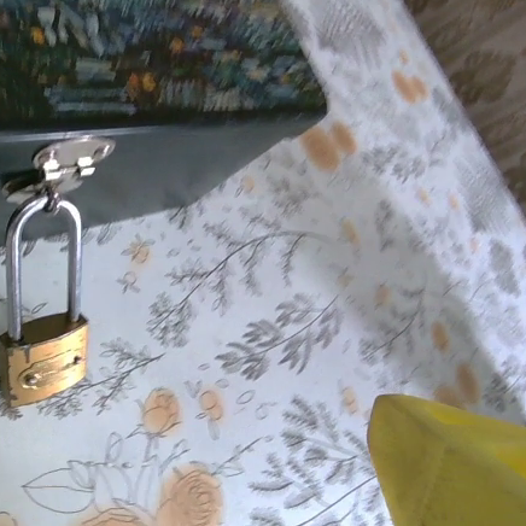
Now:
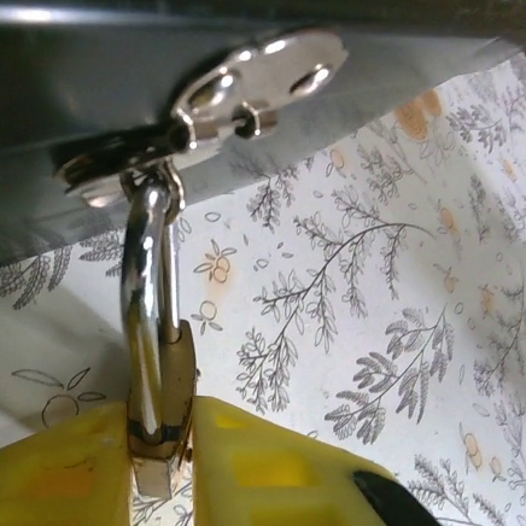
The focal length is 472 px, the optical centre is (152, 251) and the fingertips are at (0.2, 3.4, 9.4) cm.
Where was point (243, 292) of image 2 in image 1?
[157, 269]
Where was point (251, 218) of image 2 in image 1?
[168, 223]
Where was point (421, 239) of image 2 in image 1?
[320, 245]
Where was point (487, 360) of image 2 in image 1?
[375, 339]
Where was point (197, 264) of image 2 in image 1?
[123, 249]
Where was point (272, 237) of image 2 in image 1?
[184, 235]
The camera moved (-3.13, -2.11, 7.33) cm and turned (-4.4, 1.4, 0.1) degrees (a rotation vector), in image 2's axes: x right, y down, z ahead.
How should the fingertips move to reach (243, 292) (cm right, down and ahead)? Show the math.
In image 1: (157, 269)
Lens distortion: small
Corrected for the turn = (157, 269) rotated by (4.4, -1.4, -0.1) degrees = (145, 233)
Shift in x = 145 − 243 = -98 px
Pixels from centre = 145 − 152 = -7 px
Depth = (focal length × move right − pixels from centre × move ahead) / shift = (472 × (-3.13) − (-7) × 7.33) / (-98) = (-1477.36 − (-51.31)) / (-98) = -1426.05 / (-98) = 14.6 cm
Right of the camera = (x − centre x) × depth / focal length = (243 − 152) × 14.6 / 472 = 2.8 cm
Down from the camera = (y − centre y) × depth / focal length = (292 − 251) × 14.6 / 472 = 1.3 cm
Offset = (right, down, depth) − fingertips = (2.8, 1.3, 14.6) − (0.2, 3.4, 9.4) = (2.6, -2.1, 5.2) cm
Is that point where the fingertips would close? no
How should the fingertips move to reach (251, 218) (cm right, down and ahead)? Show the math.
In image 1: (168, 223)
Lens distortion: small
Corrected for the turn = (168, 223) rotated by (4.4, -1.4, -0.1) degrees = (156, 186)
Shift in x = 156 − 251 = -95 px
Pixels from centre = 156 − 152 = 4 px
Depth = (focal length × move right − pixels from centre × move ahead) / shift = (472 × (-3.13) − 4 × 7.33) / (-95) = (-1477.36 − 29.32) / (-95) = -1506.68 / (-95) = 15.9 cm
Right of the camera = (x − centre x) × depth / focal length = (251 − 152) × 15.9 / 472 = 3.3 cm
Down from the camera = (y − centre y) × depth / focal length = (218 − 251) × 15.9 / 472 = -1.1 cm
Offset = (right, down, depth) − fingertips = (3.3, -1.1, 15.9) − (0.2, 3.4, 9.4) = (3.1, -4.5, 6.5) cm
Is that point where the fingertips would close? no
